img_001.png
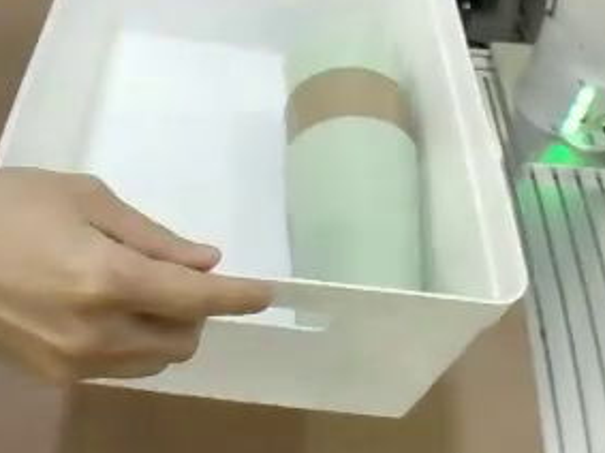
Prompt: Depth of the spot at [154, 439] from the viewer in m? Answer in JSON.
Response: {"value_m": 0.53}

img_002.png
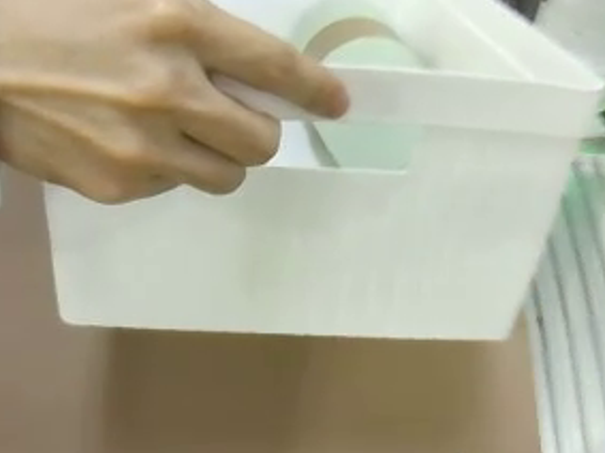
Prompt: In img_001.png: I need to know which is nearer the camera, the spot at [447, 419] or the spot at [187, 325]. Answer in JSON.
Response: {"value": "spot at [187, 325]"}

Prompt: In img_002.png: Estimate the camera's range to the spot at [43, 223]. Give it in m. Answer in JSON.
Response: {"value_m": 0.63}

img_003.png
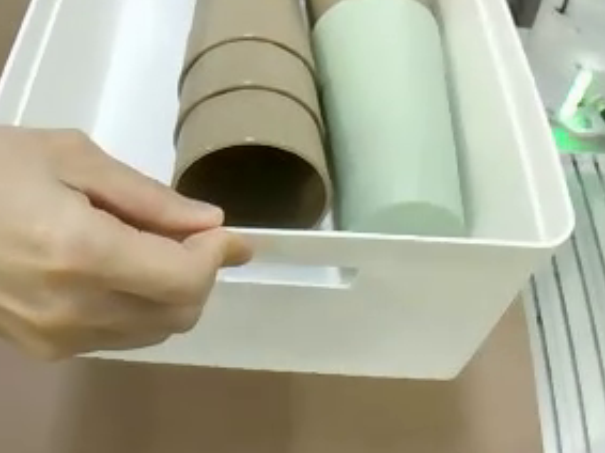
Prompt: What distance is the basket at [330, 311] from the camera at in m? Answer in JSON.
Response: {"value_m": 0.36}

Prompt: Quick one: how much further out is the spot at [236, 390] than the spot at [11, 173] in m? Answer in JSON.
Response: {"value_m": 0.29}

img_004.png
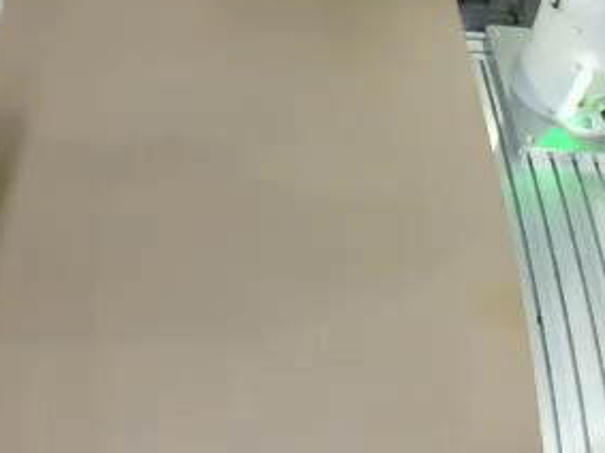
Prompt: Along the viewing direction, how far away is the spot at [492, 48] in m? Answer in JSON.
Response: {"value_m": 1.04}

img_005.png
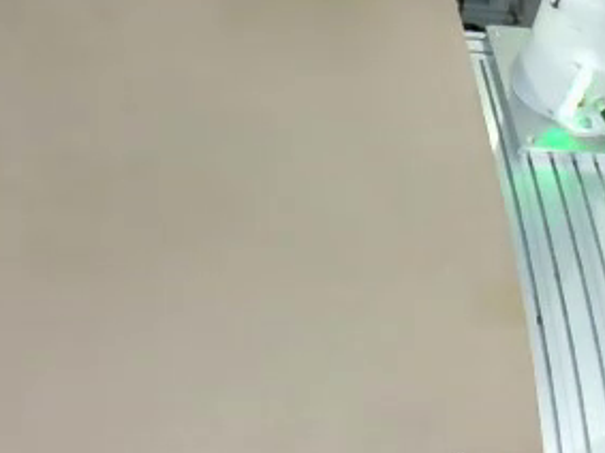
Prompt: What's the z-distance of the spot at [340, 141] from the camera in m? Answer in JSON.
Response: {"value_m": 0.71}

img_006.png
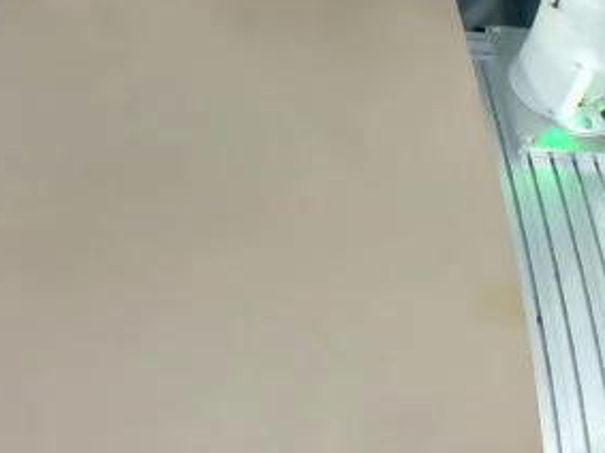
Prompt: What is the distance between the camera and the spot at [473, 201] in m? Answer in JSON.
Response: {"value_m": 0.67}

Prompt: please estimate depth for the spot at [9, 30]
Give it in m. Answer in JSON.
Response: {"value_m": 0.79}

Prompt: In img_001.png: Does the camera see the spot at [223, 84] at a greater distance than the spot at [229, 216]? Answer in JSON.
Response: {"value": true}

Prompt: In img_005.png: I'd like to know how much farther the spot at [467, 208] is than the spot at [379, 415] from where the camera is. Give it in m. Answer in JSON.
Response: {"value_m": 0.13}

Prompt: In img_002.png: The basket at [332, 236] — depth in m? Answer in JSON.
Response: {"value_m": 0.37}

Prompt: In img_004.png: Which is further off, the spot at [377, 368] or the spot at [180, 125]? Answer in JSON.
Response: {"value": "spot at [180, 125]"}

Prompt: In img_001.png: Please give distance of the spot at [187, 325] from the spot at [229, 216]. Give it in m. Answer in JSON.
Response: {"value_m": 0.20}

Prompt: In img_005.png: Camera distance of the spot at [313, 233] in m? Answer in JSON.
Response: {"value_m": 0.64}

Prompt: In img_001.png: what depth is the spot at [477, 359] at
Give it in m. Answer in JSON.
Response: {"value_m": 0.59}

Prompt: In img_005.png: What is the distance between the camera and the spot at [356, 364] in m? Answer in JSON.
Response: {"value_m": 0.56}

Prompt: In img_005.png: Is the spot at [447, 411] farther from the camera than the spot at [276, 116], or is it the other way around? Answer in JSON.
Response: {"value": "spot at [276, 116]"}

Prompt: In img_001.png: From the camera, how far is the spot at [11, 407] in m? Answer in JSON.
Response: {"value_m": 0.53}

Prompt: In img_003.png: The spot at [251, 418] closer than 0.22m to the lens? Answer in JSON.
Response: {"value": false}

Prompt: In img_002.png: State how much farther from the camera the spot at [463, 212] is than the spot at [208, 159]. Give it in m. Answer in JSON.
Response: {"value_m": 0.10}

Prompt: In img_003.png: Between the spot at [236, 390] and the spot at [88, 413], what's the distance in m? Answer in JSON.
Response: {"value_m": 0.11}

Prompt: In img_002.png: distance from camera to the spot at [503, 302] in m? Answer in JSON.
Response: {"value_m": 0.41}

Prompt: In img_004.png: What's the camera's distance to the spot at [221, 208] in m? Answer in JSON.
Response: {"value_m": 0.65}

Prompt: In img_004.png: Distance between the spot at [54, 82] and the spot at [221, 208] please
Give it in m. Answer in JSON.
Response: {"value_m": 0.24}

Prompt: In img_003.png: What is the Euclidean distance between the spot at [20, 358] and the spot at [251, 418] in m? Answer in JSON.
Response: {"value_m": 0.18}

